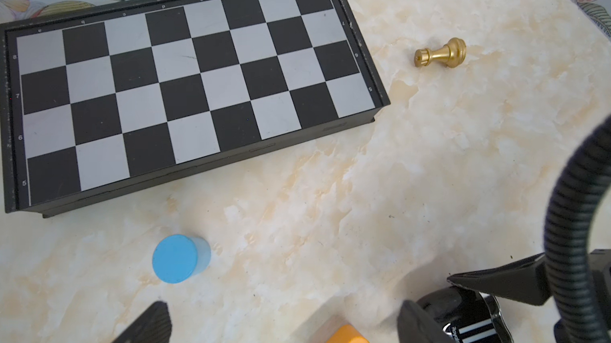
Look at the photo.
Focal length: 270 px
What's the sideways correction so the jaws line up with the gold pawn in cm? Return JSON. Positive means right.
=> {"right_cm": 17.1}
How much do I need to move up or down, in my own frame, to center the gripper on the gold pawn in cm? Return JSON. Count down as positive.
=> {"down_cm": -5.8}
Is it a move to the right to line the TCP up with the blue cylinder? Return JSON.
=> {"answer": false}
